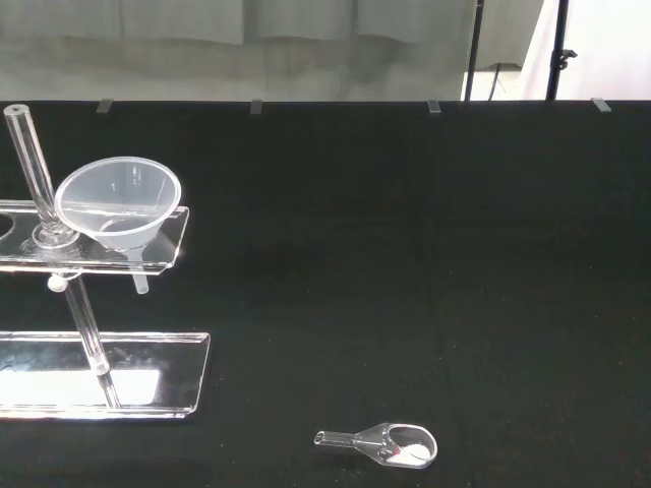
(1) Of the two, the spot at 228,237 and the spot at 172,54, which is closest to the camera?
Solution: spot at 228,237
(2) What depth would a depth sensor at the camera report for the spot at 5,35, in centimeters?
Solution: 122
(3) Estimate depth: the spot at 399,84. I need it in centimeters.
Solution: 133
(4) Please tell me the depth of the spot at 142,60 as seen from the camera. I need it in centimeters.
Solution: 127
